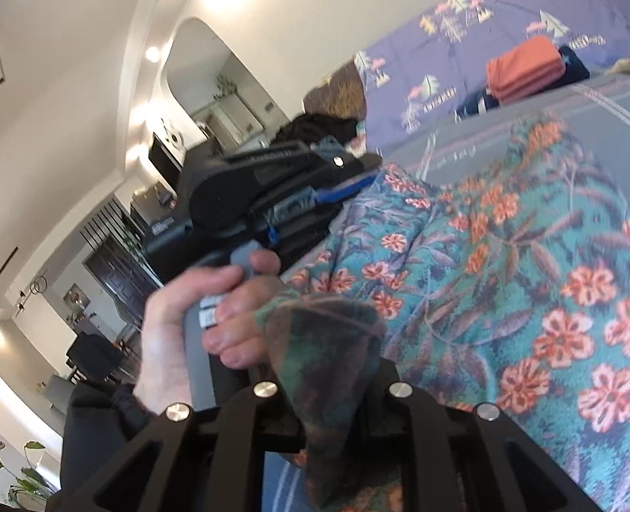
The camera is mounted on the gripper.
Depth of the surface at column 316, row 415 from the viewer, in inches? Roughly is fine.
3 in.
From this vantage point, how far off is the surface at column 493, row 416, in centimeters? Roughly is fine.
6 cm.
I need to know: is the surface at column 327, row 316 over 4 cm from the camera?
Yep.
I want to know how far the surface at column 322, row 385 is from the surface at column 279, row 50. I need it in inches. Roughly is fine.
79 in.
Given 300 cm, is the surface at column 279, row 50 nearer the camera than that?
Yep.
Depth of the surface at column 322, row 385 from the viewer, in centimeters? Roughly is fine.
8 cm.
